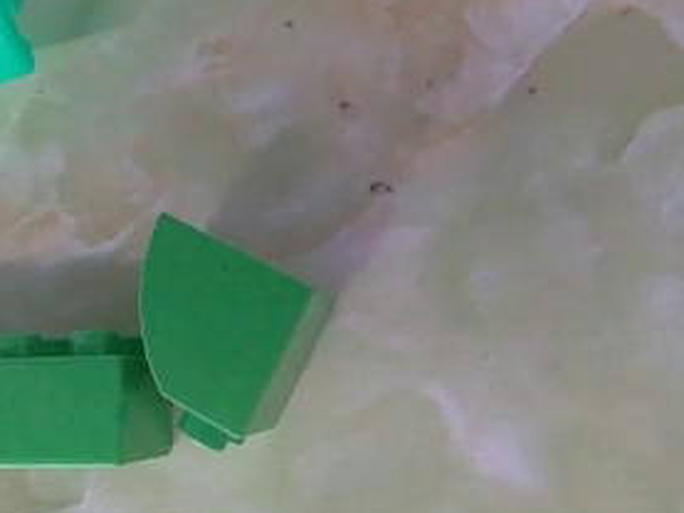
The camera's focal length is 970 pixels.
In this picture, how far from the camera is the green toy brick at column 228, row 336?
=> 16.8 centimetres
